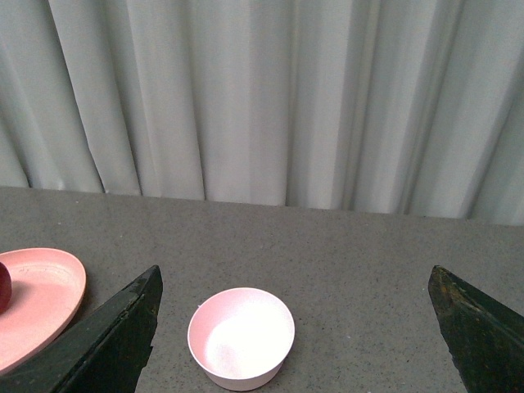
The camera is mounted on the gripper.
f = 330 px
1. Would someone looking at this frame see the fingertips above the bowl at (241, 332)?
yes
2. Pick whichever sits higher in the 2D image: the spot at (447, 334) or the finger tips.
the finger tips
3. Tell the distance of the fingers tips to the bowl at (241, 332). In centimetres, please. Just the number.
35.6
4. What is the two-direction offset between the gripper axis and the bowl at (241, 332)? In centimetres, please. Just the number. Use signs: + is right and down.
(-3.6, 28.9)
